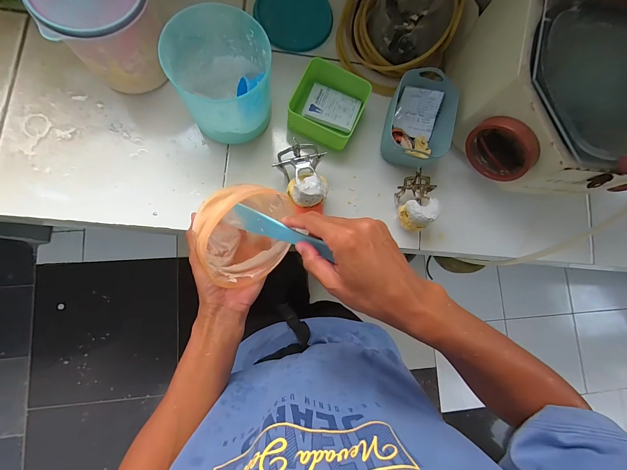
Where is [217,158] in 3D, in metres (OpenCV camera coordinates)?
(-0.189, -0.150, 0.556)

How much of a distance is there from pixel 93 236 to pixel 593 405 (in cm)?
269.9

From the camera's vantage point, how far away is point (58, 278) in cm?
125.9

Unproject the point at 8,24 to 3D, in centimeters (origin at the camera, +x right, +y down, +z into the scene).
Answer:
(-58.0, -40.1, 53.8)

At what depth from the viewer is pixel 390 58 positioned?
598 millimetres

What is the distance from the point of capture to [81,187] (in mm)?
519

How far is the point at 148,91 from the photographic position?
1.826ft

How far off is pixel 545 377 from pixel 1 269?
1851 millimetres

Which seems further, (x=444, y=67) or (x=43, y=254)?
(x=43, y=254)

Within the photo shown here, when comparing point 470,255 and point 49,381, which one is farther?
point 49,381

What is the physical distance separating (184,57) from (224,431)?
1.794 ft

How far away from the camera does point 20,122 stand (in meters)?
0.52

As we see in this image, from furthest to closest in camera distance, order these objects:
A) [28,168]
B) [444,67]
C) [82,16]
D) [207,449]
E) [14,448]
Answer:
[14,448]
[444,67]
[28,168]
[82,16]
[207,449]

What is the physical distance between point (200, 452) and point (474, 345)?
274mm

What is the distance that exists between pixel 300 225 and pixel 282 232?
1.28 inches

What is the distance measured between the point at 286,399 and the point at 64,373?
57.19 inches

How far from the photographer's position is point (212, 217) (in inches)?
10.75

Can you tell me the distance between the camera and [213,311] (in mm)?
329

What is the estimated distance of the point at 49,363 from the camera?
1207mm

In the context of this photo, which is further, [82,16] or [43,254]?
[43,254]

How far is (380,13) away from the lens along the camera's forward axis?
558 millimetres

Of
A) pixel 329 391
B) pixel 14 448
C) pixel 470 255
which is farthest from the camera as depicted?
pixel 14 448

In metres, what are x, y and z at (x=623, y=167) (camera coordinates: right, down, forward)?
(0.479, -0.104, 0.436)
